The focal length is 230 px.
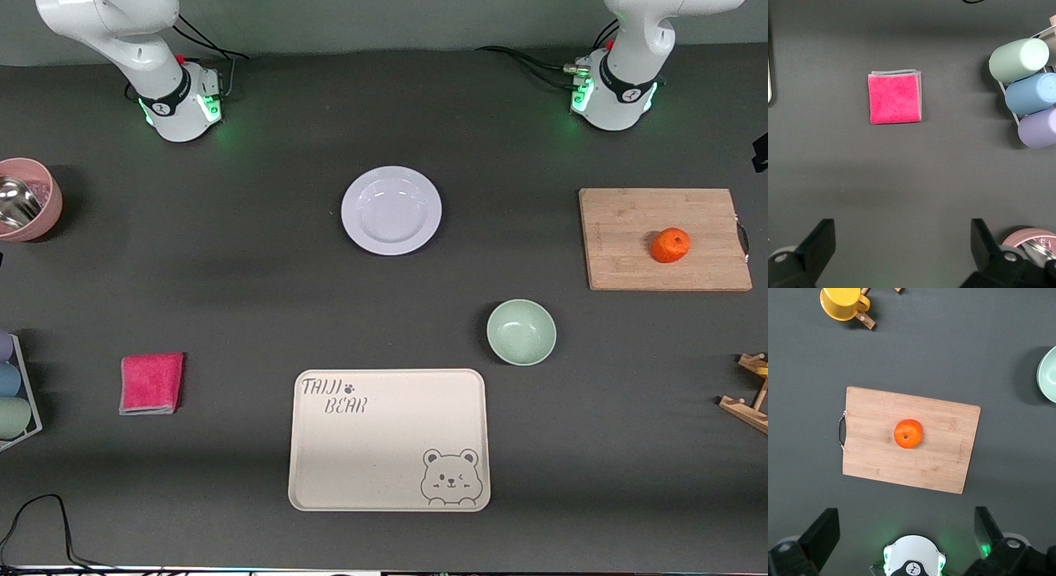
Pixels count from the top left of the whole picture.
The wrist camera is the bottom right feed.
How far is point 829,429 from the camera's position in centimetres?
62.7

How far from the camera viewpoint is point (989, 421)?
0.57 metres

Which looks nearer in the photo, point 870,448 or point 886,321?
point 886,321

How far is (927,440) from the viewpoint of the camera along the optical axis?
0.59 m

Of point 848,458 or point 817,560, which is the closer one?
point 817,560

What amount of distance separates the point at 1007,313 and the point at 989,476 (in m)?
0.40

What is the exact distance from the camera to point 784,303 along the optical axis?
1.825 feet

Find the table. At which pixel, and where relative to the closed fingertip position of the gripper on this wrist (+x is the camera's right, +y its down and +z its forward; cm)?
[906, 527], offset (-1.2, 21.5, 51.4)

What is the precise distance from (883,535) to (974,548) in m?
0.27

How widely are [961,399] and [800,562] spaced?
52.0 centimetres

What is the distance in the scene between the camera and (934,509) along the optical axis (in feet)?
2.14

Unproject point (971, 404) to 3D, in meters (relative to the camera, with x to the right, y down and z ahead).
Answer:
(0.145, -0.067, 0.565)

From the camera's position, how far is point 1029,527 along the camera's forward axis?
634mm

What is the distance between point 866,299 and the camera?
476 mm

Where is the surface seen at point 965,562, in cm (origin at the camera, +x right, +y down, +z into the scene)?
(16.1, 39.6, 68.9)

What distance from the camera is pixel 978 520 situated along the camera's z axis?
0.14 meters

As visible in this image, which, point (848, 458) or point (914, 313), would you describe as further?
point (848, 458)

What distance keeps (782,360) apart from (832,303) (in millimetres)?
235
